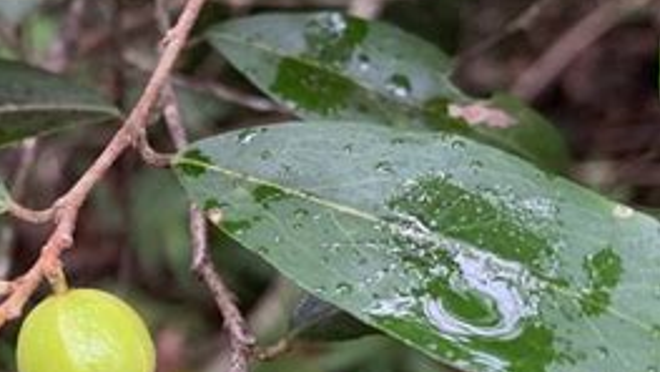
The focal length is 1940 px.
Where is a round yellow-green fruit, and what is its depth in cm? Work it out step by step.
Location: (84, 355)
Opposite edges: (18, 358), (156, 355)
Size in pixels = √((156 − 18)² + (358 − 355)²) = 138 px
Actual size ≈ 1.7 cm
Distance = focal length × actual size ÷ size in pixels = 1940 × 1.7 ÷ 138 = 23.9 cm
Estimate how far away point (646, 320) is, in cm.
23.6
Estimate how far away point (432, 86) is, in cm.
31.2
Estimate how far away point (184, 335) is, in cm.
70.0
